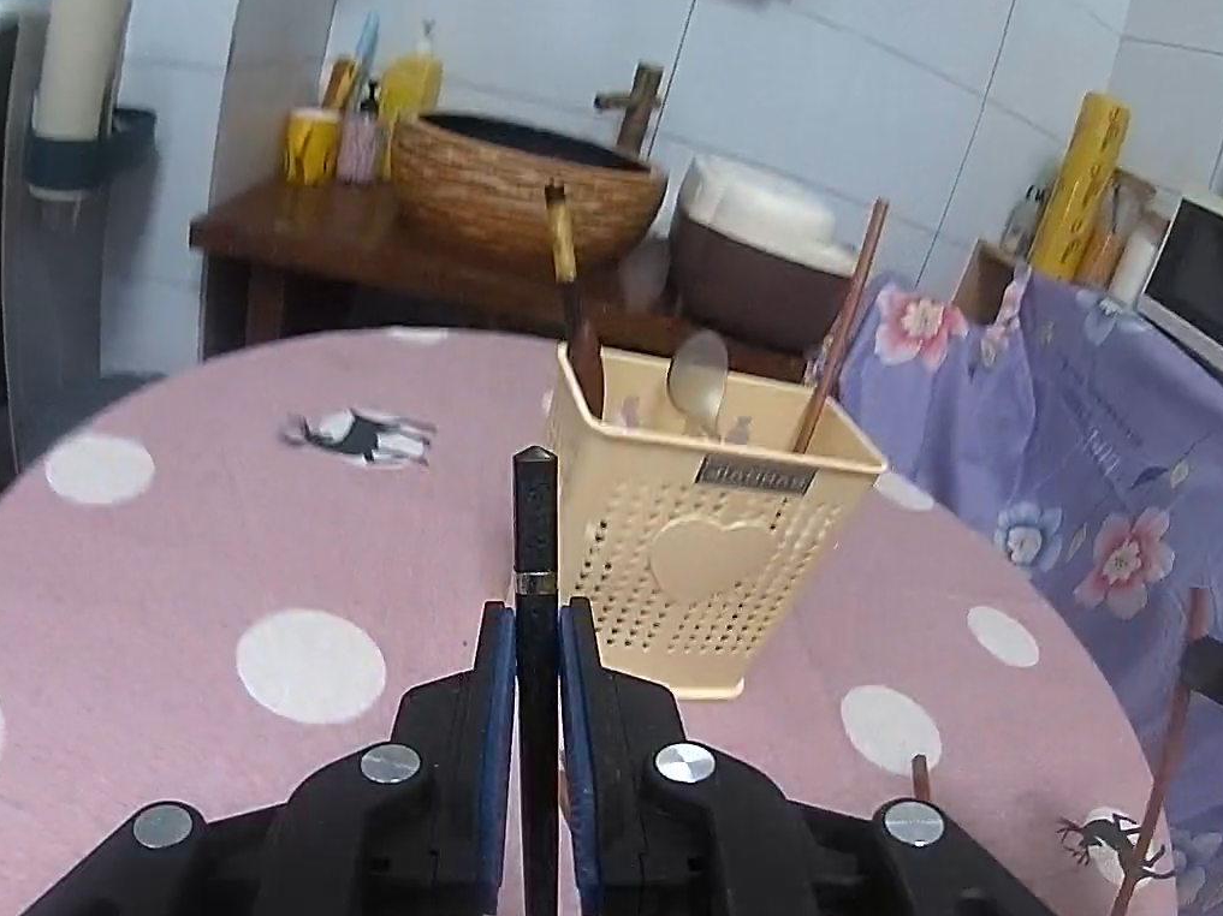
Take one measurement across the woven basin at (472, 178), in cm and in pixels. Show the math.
Real size ≈ 34.2 cm
Edge pixels: (391, 160), (648, 227)
Size in the image = √((648 - 391)² + (227 - 160)²) = 266 px
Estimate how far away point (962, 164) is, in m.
1.18
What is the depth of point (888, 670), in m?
0.42
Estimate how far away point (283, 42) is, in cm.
91.4
